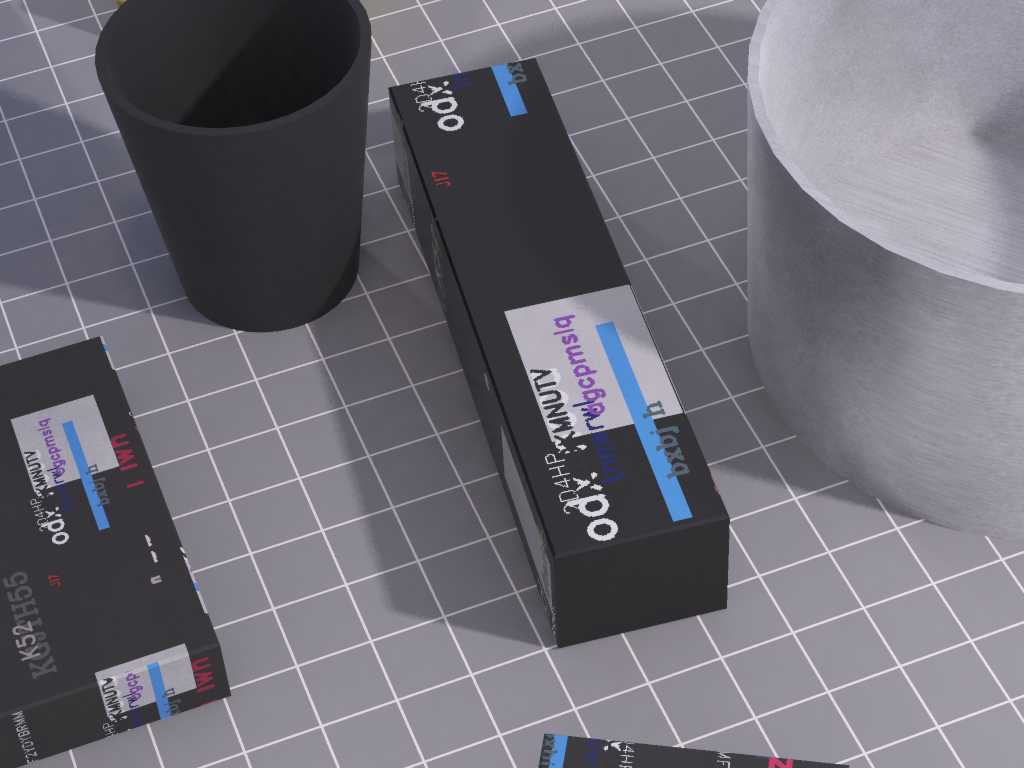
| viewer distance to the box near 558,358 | 65.1 centimeters. |
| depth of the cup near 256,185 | 66.3 centimeters. |
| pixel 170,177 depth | 66.6 centimeters. |
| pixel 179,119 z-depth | 71.6 centimeters. |
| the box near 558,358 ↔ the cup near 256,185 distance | 9.6 centimeters. |
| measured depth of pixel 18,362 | 68.1 centimeters. |
